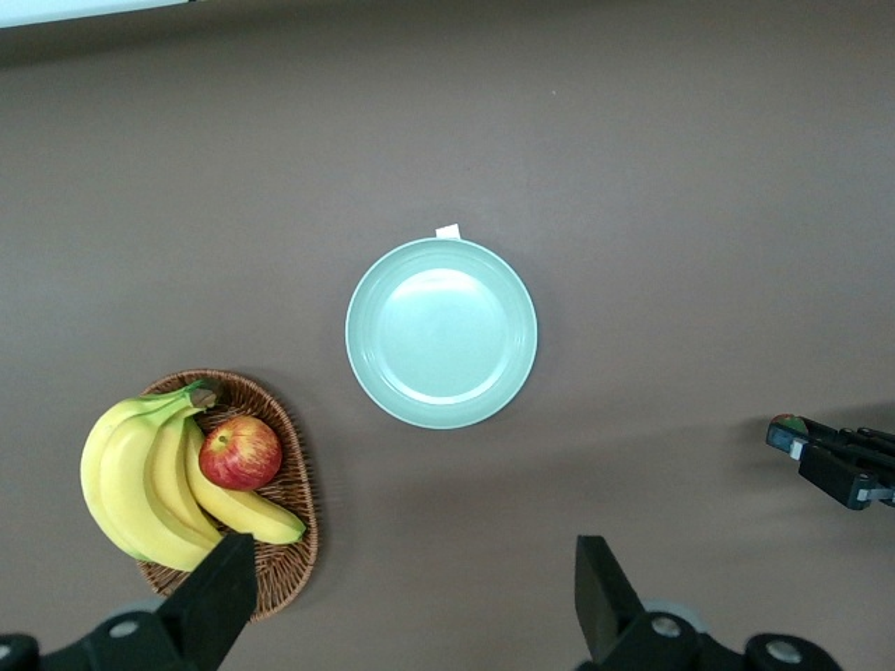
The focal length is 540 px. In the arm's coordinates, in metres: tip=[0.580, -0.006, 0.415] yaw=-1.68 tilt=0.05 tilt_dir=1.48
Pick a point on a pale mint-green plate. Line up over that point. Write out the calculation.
Pale mint-green plate: at (439, 325)
Spot straight below the gripper: (463, 365)
Error right in the picture ~ -0.025 m
Error up in the picture ~ 0.044 m
Picture right, in the arm's axes = (cos(yaw), sin(yaw)) = (cos(-1.68), sin(-1.68)) = (-0.109, -0.994)
Picture up, in the arm's axes = (-sin(yaw), cos(yaw)) = (0.994, -0.109)
Move = error right * picture right + error up * picture up = -0.025 * (-0.109, -0.994) + 0.044 * (0.994, -0.109) = (0.046, 0.020) m
New position = tip + move = (0.580, -0.006) + (0.046, 0.020) = (0.626, 0.014) m
Length of the move = sqrt(0.046**2 + 0.020**2) = 0.050 m
Lined up before moving (within 0.02 m)? 0.050 >= 0.02, so no
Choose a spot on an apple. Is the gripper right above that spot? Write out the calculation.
Apple: at (241, 455)
Spot straight below the gripper: (463, 365)
Error right in the picture ~ -0.217 m
Error up in the picture ~ -0.078 m
Picture right, in the arm's axes = (cos(yaw), sin(yaw)) = (cos(-1.68), sin(-1.68)) = (-0.109, -0.994)
Picture up, in the arm's axes = (-sin(yaw), cos(yaw)) = (0.994, -0.109)
Move = error right * picture right + error up * picture up = -0.217 * (-0.109, -0.994) + (-0.078) * (0.994, -0.109) = (-0.054, 0.224) m
New position = tip + move = (0.580, -0.006) + (-0.054, 0.224) = (0.526, 0.218) m
Length of the move = sqrt((-0.054)**2 + 0.224**2) = 0.230 m
Lined up (within 0.02 m)? 0.230 >= 0.02, so no
